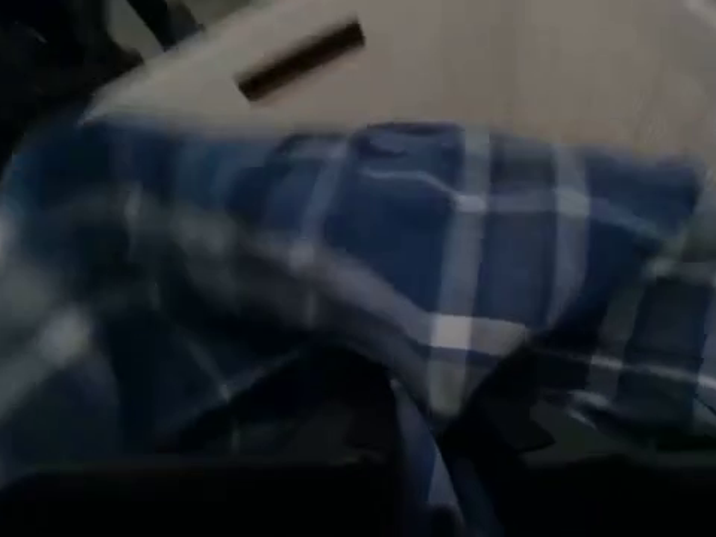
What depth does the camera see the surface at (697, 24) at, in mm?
188 millimetres
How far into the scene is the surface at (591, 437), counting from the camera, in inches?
2.4 inches
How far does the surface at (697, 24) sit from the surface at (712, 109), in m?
0.037 metres
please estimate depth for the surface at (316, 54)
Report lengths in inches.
11.5 inches
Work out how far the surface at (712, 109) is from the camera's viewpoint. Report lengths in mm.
204 millimetres
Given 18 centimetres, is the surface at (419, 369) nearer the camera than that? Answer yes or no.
yes
